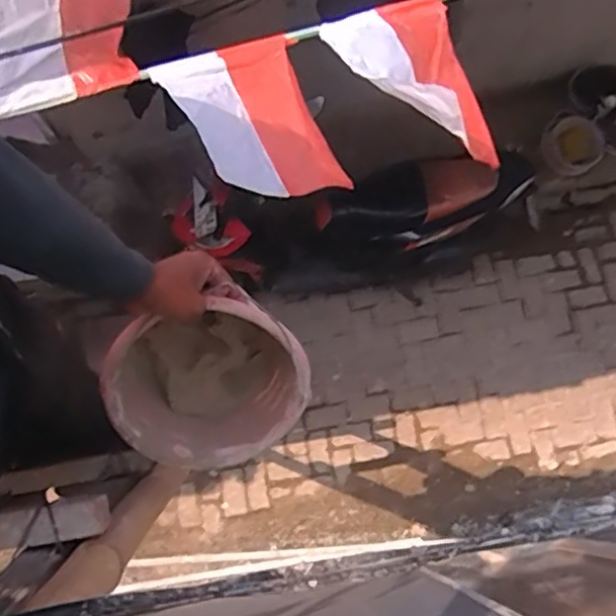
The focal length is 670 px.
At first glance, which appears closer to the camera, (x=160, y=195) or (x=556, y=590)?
(x=556, y=590)

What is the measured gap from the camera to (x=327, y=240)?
2.65 m

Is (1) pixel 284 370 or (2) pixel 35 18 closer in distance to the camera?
(2) pixel 35 18

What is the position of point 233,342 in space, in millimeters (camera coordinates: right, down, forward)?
(-99, 46, 885)

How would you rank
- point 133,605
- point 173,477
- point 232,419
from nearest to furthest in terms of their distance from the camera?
point 133,605 < point 232,419 < point 173,477

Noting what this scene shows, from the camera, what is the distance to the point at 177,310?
0.69 meters

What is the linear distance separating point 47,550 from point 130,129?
221.1cm

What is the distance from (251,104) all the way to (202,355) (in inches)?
16.53

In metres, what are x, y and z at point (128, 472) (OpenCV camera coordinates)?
(-0.267, 0.246, 0.993)

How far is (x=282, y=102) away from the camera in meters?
0.54

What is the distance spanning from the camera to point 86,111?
2.58 m

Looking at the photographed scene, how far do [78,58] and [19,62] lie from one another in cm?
4.9

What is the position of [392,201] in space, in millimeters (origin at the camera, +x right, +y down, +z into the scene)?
(322, -402, 2531)

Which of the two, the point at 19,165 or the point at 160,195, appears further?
the point at 160,195

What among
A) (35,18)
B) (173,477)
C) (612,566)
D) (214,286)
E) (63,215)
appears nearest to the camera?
(35,18)

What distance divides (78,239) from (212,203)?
1.73 meters

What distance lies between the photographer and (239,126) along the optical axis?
524 millimetres

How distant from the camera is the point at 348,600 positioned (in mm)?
2229

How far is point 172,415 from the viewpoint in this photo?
87.5cm

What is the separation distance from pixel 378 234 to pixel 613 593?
57.45 inches

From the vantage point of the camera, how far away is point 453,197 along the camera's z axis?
2.40 metres

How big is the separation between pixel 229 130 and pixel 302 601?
2.09 metres

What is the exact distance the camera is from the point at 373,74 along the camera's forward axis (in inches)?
21.93
